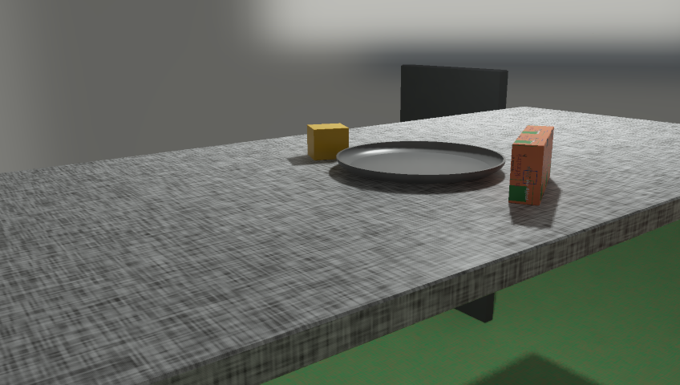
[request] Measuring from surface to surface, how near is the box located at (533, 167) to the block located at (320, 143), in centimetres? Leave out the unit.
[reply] 25.7
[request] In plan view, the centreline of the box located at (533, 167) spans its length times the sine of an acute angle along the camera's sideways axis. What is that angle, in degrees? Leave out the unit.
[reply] 23
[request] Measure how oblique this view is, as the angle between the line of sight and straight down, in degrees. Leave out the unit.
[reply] 75
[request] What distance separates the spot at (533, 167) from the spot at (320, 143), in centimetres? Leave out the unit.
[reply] 34.2
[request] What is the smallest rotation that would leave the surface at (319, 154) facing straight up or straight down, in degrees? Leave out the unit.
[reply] 90
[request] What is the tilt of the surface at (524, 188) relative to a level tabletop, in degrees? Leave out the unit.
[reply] 90
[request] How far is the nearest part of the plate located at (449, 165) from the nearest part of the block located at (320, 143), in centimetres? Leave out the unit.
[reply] 0.8
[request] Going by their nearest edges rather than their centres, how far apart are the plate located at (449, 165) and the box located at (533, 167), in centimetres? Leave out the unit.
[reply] 2.3
